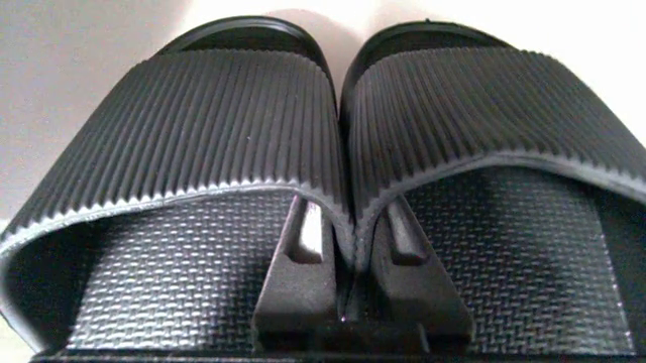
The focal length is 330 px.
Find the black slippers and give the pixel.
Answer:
(343, 121)

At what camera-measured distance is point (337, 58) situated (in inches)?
9.27
